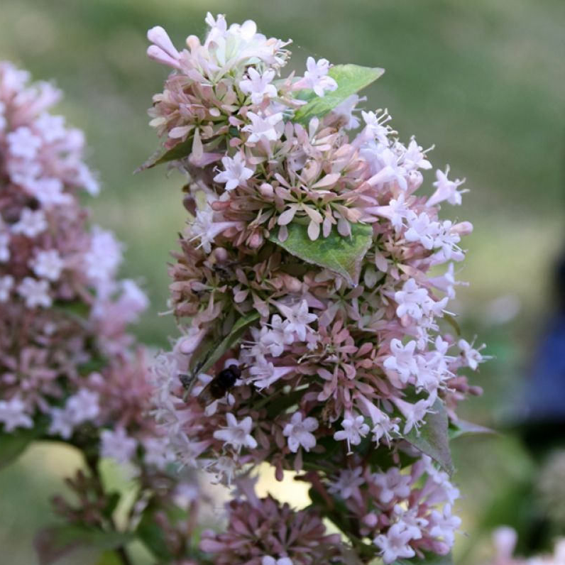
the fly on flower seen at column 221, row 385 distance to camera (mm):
367
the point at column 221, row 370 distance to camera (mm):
370
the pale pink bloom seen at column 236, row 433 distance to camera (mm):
368
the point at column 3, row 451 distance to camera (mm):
454
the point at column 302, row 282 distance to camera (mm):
357
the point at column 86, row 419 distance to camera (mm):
452
